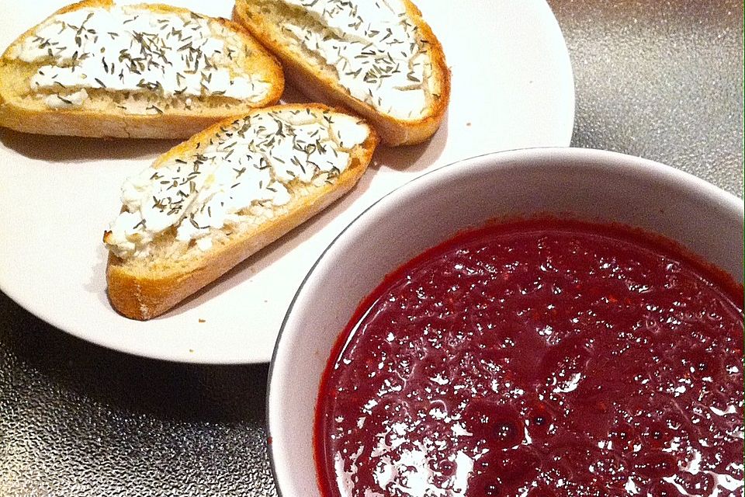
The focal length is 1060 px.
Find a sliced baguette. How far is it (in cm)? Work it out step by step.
Position in the image: (253, 225)
Edges: (109, 281), (358, 118)
Span in the image = sqrt((358 - 109)^2 + (281 - 118)^2) = 298 px
Actual span ≈ 10.9 cm
Depth = focal length * actual span / span in the image = 1060 * 10.9 / 298 = 38.8 cm
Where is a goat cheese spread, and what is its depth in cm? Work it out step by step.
Position in the image: (233, 176)
Edges: (107, 234), (361, 123)
Span in the image = sqrt((361 - 107)^2 + (234 - 123)^2) = 277 px
Actual span ≈ 10.2 cm
Depth = focal length * actual span / span in the image = 1060 * 10.2 / 277 = 39.0 cm
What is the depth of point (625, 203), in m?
0.282
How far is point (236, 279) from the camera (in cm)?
38.8
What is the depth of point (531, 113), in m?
0.409
